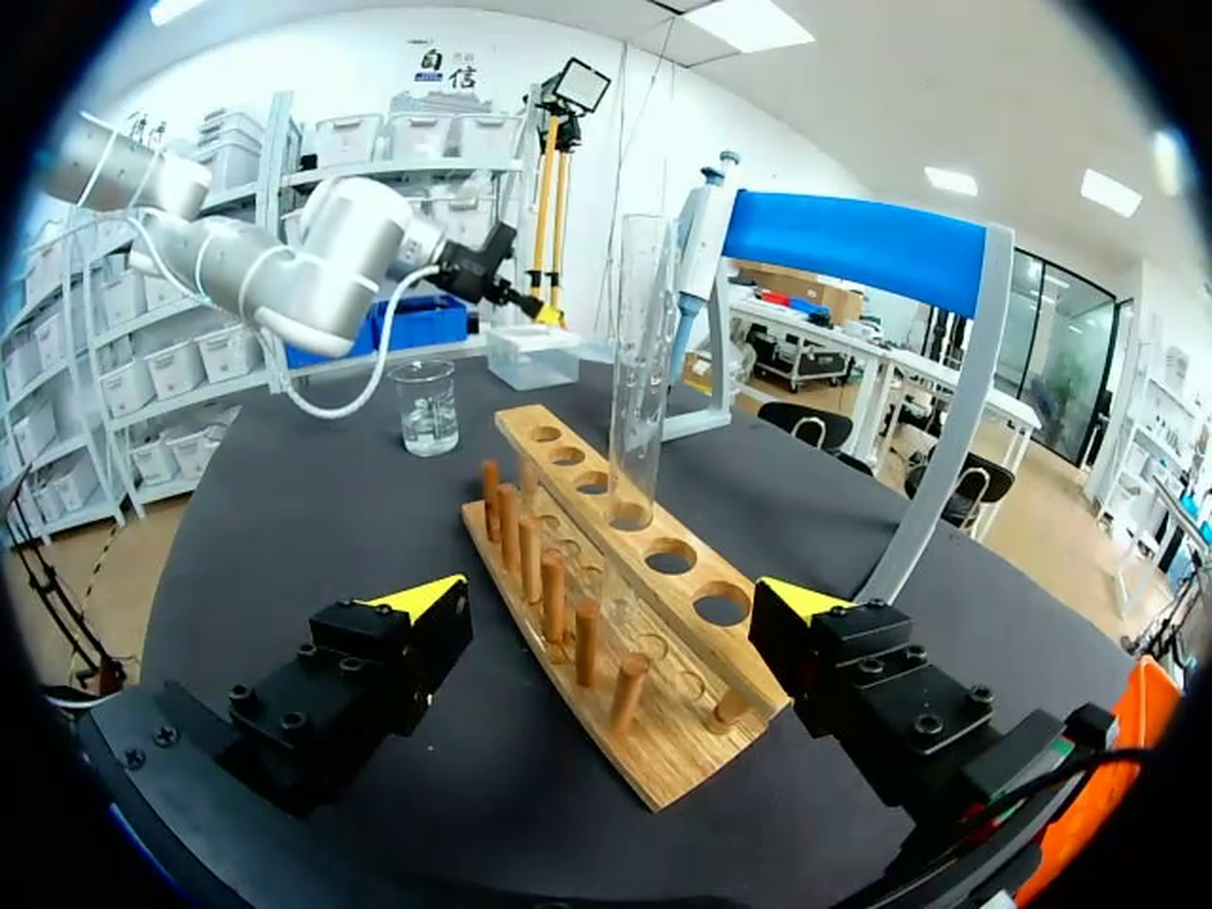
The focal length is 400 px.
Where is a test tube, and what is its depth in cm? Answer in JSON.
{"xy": [650, 245], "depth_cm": 12.2}
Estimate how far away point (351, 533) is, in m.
0.26
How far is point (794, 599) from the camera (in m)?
0.09
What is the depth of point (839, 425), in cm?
107.6
